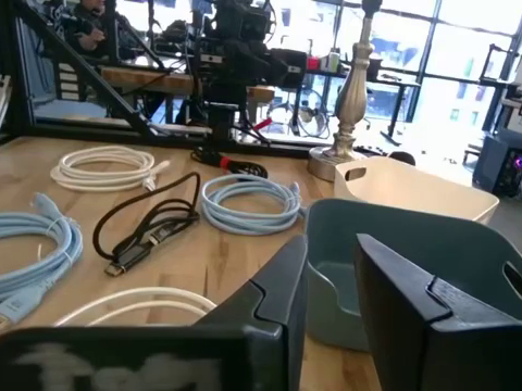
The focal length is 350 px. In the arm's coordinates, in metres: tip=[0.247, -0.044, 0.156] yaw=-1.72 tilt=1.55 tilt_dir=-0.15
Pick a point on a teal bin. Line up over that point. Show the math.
Teal bin: at (455, 248)
Spot straight below the gripper: below the picture
Offset right in the picture ≈ 0.169 m
Offset up in the picture ≈ 0.247 m
Picture right, in the arm's axes = (cos(yaw), sin(yaw)) = (cos(-1.72), sin(-1.72)) = (-0.149, -0.989)
Picture up, in the arm's axes = (-sin(yaw), cos(yaw)) = (0.989, -0.149)
Move = offset right · picture right + offset up · picture up = 0.169 · (-0.149, -0.989) + 0.247 · (0.989, -0.149) = (0.219, -0.204) m
New position = tip + move = (0.247, -0.044) + (0.219, -0.204) = (0.466, -0.248) m
Length of the move = √(0.219² + (-0.204)²) = 0.299 m
Lined up before the move (within 0.02 m)? 0.299 ≥ 0.02, so no
